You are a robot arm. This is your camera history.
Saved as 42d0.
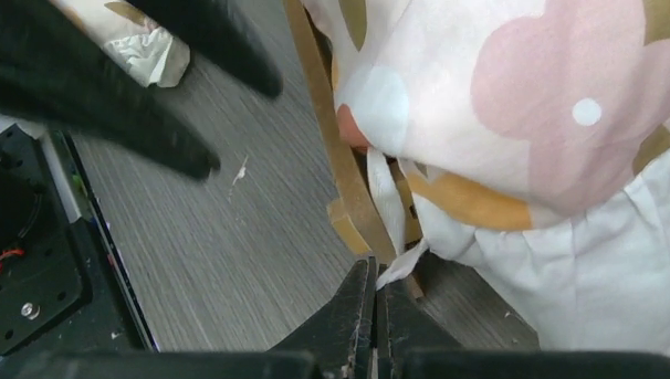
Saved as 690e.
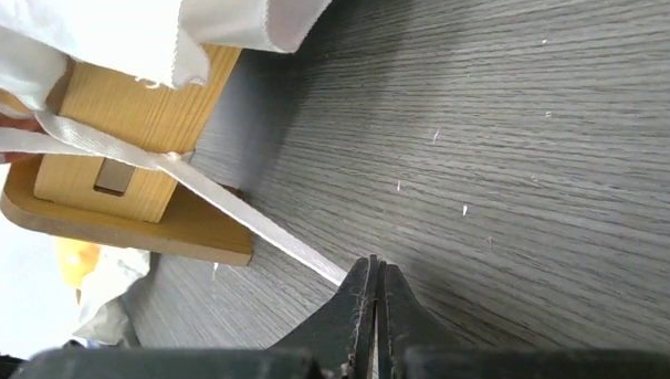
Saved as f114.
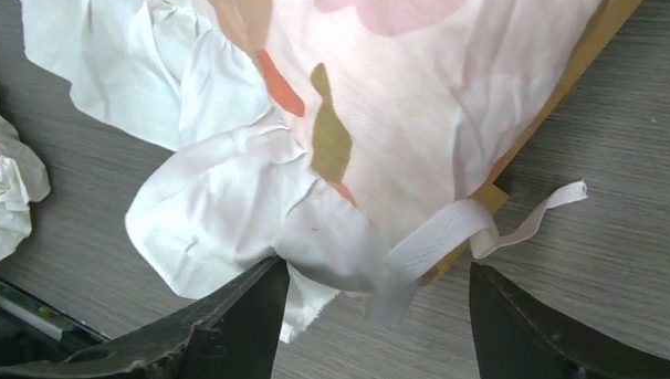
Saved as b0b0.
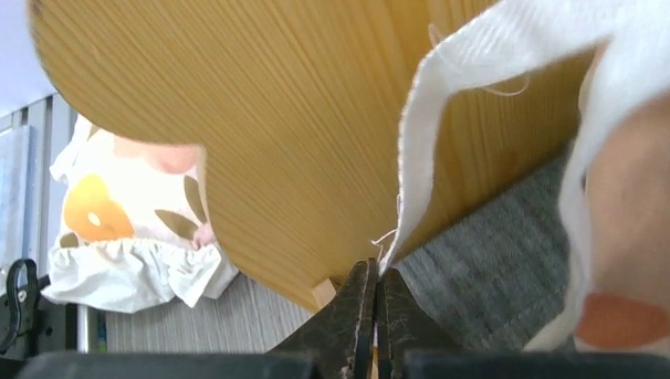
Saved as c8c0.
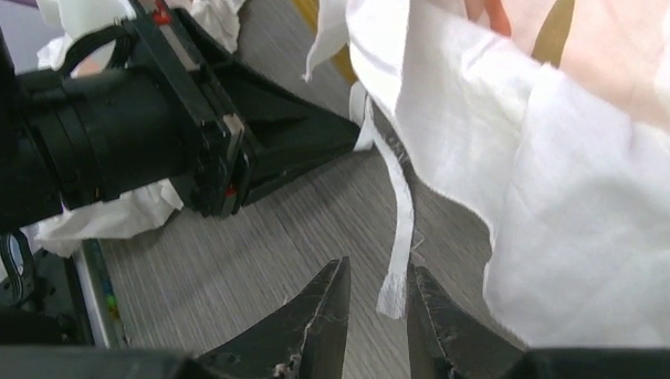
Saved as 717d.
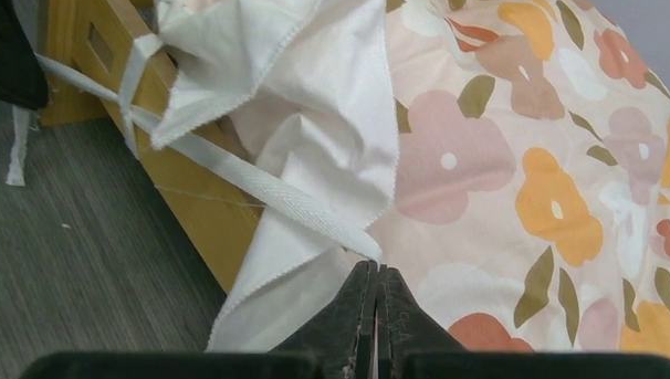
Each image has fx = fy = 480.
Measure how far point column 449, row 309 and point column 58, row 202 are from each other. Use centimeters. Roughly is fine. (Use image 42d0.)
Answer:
About 30 cm.
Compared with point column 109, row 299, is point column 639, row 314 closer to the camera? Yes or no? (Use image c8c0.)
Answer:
Yes.
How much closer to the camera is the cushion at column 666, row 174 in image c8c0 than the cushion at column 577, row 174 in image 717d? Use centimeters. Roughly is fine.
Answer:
12 cm.
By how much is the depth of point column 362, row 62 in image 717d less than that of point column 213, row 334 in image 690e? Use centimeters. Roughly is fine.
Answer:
9 cm.
